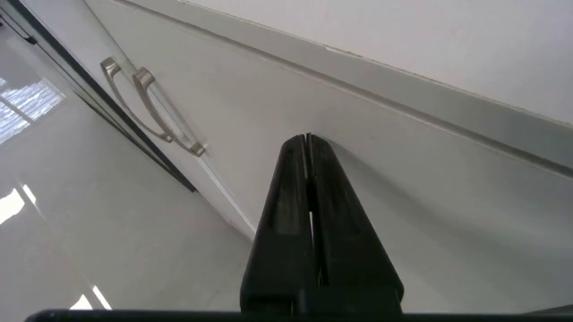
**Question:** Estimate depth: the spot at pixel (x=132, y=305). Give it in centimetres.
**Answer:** 91.5 cm

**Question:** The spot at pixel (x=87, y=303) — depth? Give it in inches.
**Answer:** 37.8 in

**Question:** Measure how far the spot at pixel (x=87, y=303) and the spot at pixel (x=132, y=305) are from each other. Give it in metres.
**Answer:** 0.181 m

